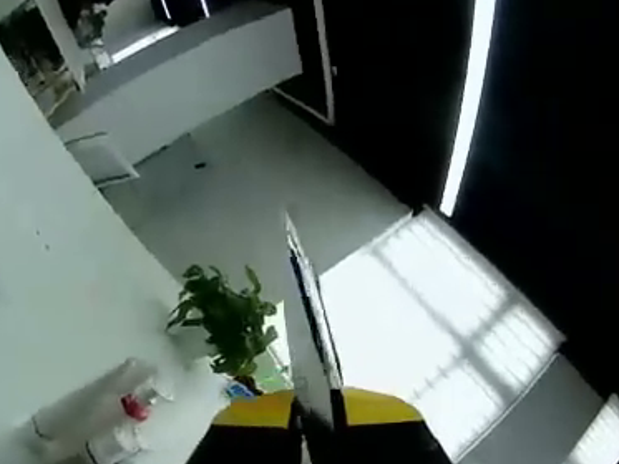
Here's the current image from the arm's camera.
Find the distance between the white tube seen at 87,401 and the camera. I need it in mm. It's about 242 mm away.
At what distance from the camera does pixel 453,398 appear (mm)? 2148 mm or so.
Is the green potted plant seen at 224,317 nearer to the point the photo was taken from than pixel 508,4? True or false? true
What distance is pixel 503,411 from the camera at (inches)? I'd say 79.1 in.
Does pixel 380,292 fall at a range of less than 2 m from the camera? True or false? false
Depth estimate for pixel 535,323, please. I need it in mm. About 2318 mm.
